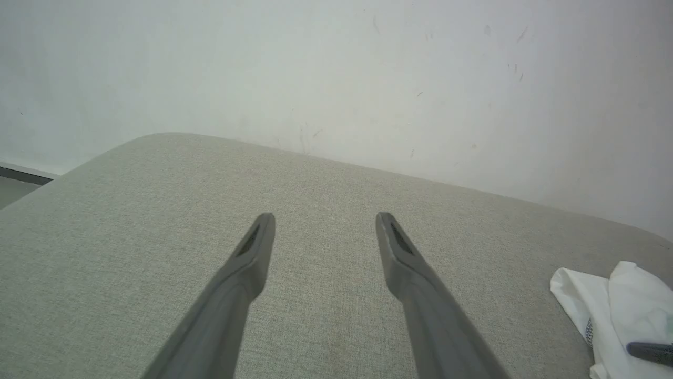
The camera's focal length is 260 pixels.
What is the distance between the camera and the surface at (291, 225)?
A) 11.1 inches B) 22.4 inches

A) 11.1 inches

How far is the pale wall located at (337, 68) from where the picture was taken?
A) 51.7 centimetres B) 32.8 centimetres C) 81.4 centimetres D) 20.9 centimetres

A) 51.7 centimetres

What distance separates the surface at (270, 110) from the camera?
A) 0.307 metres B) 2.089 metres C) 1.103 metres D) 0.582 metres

D) 0.582 metres

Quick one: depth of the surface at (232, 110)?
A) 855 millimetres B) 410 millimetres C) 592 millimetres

C) 592 millimetres

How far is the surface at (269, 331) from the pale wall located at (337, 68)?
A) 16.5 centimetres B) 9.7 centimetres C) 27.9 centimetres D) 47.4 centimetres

D) 47.4 centimetres

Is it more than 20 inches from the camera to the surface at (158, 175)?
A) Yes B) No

B) No

